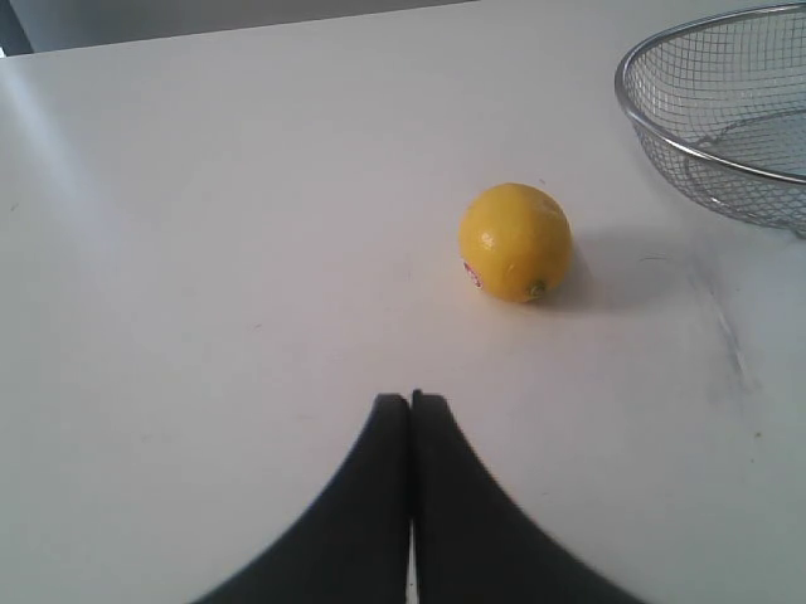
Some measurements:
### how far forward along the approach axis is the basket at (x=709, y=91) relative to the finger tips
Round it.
36 centimeters forward.

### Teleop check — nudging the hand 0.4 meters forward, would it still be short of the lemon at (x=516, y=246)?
No

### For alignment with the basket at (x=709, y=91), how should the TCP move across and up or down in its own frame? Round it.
It's 21 centimeters right and 4 centimeters up in the gripper's frame.

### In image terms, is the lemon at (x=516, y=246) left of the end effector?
No

